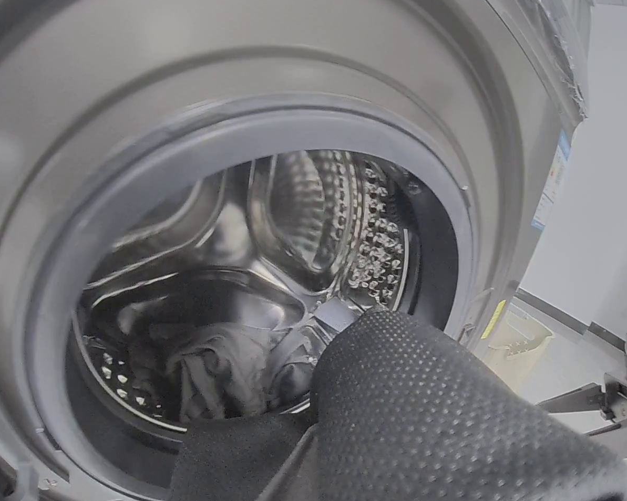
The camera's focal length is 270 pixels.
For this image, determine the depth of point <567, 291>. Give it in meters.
1.618 meters
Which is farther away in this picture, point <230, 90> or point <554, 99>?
Point <554, 99>
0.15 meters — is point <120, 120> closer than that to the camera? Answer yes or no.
Yes
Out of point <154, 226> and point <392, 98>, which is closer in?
Point <392, 98>
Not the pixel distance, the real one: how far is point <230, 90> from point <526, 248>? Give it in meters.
0.319 meters
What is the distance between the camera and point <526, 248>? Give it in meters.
0.254 meters
